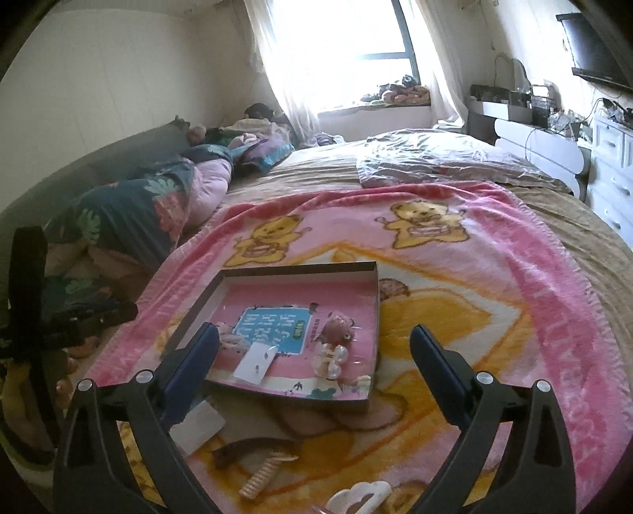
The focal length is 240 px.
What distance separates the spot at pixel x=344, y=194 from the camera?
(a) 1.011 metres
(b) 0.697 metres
(b) 0.697 metres
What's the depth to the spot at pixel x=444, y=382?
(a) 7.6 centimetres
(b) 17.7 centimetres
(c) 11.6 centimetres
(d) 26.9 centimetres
(a) 7.6 centimetres
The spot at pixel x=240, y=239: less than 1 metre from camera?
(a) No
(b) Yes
(b) Yes
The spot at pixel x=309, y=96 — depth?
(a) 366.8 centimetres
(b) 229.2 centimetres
(b) 229.2 centimetres
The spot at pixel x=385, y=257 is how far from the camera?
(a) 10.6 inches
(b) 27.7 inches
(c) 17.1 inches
(c) 17.1 inches
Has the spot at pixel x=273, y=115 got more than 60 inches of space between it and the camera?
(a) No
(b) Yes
(b) Yes
